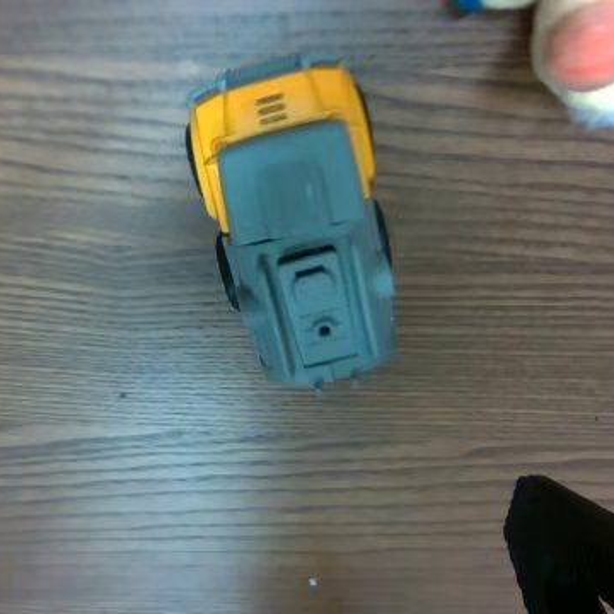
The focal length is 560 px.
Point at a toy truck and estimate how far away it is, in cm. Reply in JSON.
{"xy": [280, 142], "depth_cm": 15.5}
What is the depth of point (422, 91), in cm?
20.8
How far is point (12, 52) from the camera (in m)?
0.208
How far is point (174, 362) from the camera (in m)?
0.254
